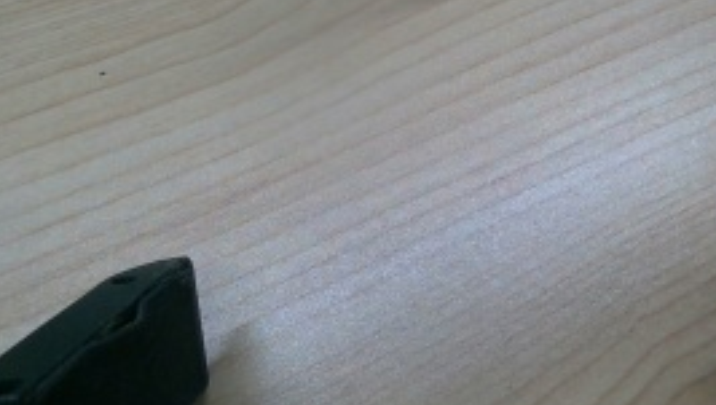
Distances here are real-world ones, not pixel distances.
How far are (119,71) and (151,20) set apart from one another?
1.6 centimetres

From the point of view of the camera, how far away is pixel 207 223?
4.52 inches

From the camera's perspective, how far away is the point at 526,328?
98 mm

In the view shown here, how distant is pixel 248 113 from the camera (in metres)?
0.13

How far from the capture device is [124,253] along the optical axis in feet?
0.37

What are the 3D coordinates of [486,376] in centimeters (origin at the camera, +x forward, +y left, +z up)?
(9.5, -2.2, -2.9)

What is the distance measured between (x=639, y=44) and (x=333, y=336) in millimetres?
94

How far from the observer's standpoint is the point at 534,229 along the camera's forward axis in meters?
0.11

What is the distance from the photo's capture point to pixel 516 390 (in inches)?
3.66

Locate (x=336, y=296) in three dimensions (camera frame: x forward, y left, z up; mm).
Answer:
(105, 4, -17)

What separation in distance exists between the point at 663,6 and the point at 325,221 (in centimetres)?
9.5

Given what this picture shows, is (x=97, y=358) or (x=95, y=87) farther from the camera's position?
(x=95, y=87)

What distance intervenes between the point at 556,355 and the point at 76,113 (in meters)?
0.11

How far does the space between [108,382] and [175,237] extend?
0.05m

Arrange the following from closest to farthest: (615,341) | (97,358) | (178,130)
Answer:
(97,358) → (615,341) → (178,130)

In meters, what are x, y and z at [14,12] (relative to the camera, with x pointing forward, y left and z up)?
(0.149, 0.080, 0.044)

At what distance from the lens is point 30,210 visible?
12.0 cm

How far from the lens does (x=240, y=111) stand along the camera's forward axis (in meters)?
0.13

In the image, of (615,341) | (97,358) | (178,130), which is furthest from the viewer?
(178,130)

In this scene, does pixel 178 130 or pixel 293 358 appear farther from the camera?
pixel 178 130

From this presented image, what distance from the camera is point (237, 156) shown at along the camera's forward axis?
12.2 cm

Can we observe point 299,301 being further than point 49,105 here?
No

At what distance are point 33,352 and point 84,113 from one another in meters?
0.08
